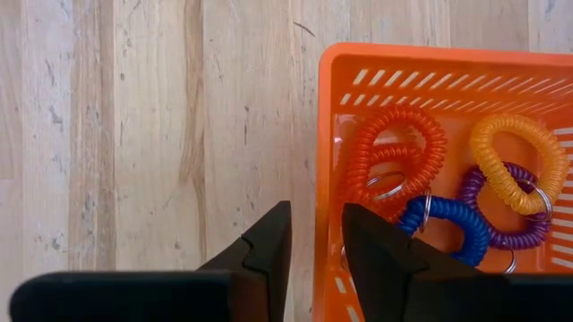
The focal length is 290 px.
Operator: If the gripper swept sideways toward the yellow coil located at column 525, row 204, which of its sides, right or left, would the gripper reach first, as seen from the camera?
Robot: left
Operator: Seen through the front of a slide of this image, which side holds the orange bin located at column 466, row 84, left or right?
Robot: right
